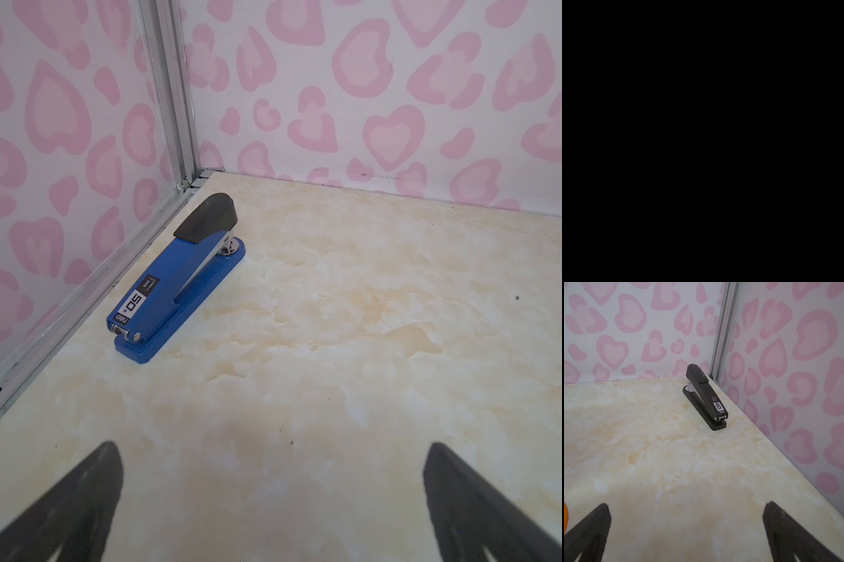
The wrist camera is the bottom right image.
Prompt: What distance separates the spot at (726, 304) from the camera (cm)? Tell me briefly.
Response: Looks like 40.6 centimetres.

Prompt: i need the depth for the spot at (681, 385)
I need it in cm. Tell me briefly.
Response: It's about 40.5 centimetres away.

Prompt: Figure out the depth difference between the black stapler at (707, 398) and the closer spot at (682, 535)
I need it in cm. Tell me briefly.
Response: Something like 13.5 centimetres.

Prompt: In this image, which is closer: the spot at (764, 408) or the spot at (622, 436)? Tell me briefly.
Response: Going with the spot at (622, 436).

Prompt: Find out if the spot at (583, 322) is farther than 50 centimetres from the camera
(yes/no)
Response: No.

Prompt: Is the spot at (774, 343) nearer than 70 centimetres to the camera or not? (yes/no)
Response: Yes.

